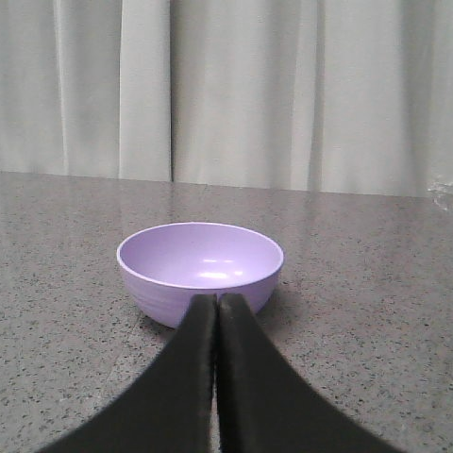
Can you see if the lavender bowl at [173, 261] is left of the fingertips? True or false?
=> True.
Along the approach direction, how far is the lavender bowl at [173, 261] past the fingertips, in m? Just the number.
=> 0.276
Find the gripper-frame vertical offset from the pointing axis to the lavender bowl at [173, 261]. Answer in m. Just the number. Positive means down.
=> 0.123
